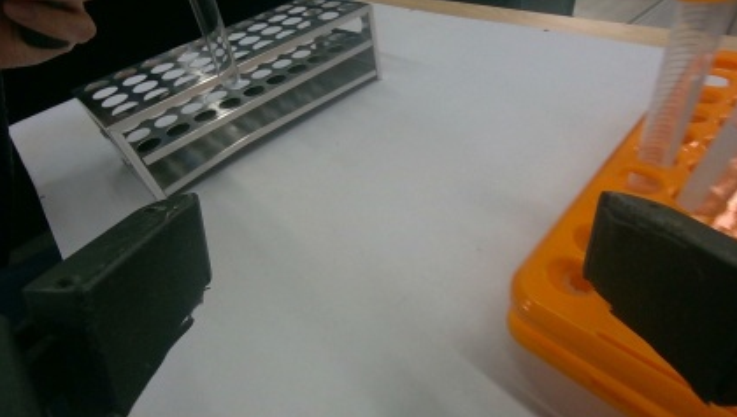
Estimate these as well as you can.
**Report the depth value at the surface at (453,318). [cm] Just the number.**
19.2

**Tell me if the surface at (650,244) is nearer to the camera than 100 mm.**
Yes.

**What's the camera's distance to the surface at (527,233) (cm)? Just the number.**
22.2

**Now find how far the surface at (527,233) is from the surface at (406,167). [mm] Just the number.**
101

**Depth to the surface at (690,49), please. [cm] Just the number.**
14.7

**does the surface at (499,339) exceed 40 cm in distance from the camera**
No.

